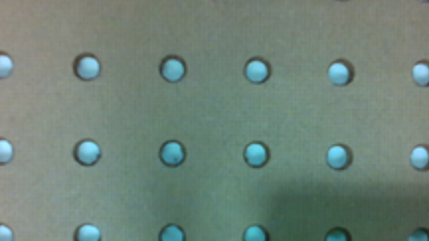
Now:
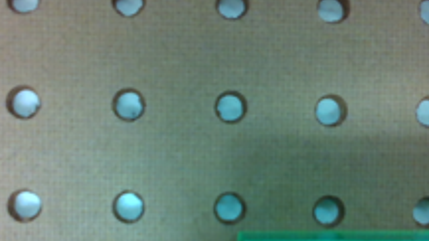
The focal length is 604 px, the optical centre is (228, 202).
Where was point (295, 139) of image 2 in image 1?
[310, 180]
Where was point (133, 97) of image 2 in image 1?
[176, 147]
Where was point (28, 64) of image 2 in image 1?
[91, 121]
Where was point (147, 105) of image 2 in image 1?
[187, 153]
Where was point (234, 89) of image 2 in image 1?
[259, 140]
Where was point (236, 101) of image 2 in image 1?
[260, 149]
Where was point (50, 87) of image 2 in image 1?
[109, 140]
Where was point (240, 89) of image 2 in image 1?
[264, 140]
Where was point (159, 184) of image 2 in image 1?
[197, 219]
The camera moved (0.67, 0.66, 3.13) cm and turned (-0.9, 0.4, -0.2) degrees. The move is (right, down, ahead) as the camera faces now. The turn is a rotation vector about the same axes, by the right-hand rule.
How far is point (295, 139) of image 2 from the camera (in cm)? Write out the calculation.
In image 1: (310, 180)
Lens distortion: small
Without the rotation = (310, 180) rotated by (0.9, -0.4, 0.2) degrees = (306, 171)
Shift in y = 171 − 139 = 32 px
Pixels from centre = 171 − 202 = -31 px
Depth = (focal length × move down − pixels from centre × move ahead) ÷ shift = (604 × 0.66 − (-31) × 3.13) ÷ 32 = (398.64 − (-97.03)) ÷ 32 = 495.67 ÷ 32 = 15.5 cm
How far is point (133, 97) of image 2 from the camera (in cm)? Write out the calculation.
In image 1: (176, 147)
Lens distortion: small
Without the rotation = (176, 147) rotated by (0.9, -0.4, 0.2) degrees = (172, 137)
Shift in y = 137 − 97 = 40 px
Pixels from centre = 137 − 202 = -65 px
Depth = (focal length × move down − pixels from centre × move ahead) ÷ shift = (604 × 0.66 − (-65) × 3.13) ÷ 40 = (398.64 − (-203.45)) ÷ 40 = 602.09 ÷ 40 = 15.1 cm
